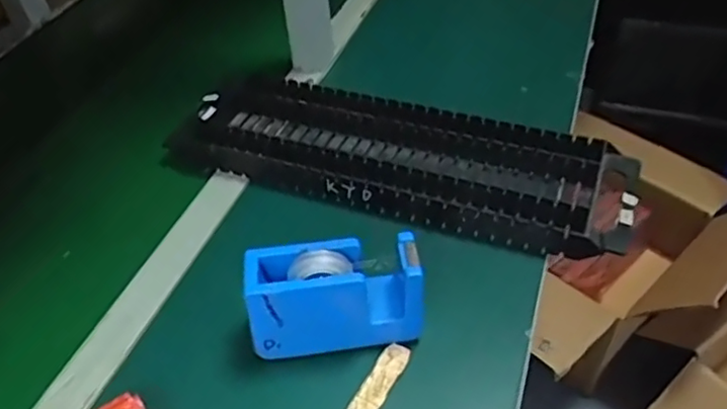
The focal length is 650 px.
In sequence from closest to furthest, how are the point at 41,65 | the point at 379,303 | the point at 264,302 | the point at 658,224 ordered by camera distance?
the point at 264,302, the point at 379,303, the point at 41,65, the point at 658,224

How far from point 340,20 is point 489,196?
445 mm

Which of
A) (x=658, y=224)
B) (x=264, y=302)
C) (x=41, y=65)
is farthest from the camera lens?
(x=658, y=224)

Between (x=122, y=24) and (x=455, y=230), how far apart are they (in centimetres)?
73.4

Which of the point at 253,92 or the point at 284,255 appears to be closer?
the point at 284,255

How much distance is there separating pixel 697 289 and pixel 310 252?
1.098 metres

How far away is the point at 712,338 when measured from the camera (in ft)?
4.241

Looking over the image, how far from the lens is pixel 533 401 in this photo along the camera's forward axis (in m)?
1.244

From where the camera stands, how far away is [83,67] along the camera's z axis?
1.046m

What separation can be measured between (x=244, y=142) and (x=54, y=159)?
23.24 inches

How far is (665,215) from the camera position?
134.9cm

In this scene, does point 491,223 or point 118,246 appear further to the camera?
point 118,246

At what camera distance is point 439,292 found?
58.7cm

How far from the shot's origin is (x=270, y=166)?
642 mm

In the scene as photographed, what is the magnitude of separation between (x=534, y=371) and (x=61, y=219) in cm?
90.2

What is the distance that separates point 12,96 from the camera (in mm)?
1053

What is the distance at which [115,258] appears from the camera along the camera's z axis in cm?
72.4

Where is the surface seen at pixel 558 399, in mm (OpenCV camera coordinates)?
(378, 378, 1255)

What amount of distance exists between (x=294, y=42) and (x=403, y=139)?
218mm

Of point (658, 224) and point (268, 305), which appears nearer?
point (268, 305)

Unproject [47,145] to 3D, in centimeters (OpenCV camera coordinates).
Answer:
(-53.7, -10.1, 109.9)

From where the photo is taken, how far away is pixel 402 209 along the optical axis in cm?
60.7

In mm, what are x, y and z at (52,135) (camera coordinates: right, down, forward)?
(-526, -117, 1094)
